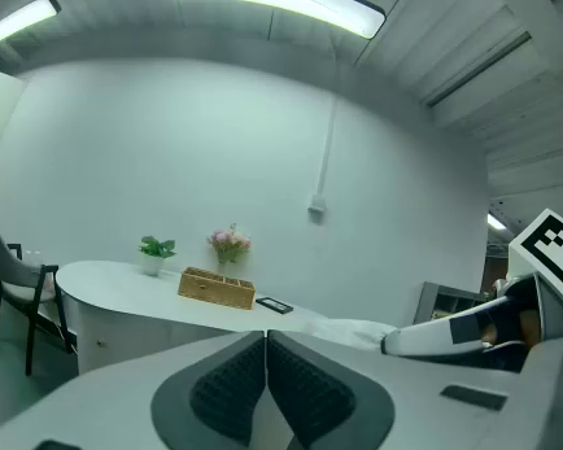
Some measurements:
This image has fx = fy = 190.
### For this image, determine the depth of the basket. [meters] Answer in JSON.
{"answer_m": 0.76}

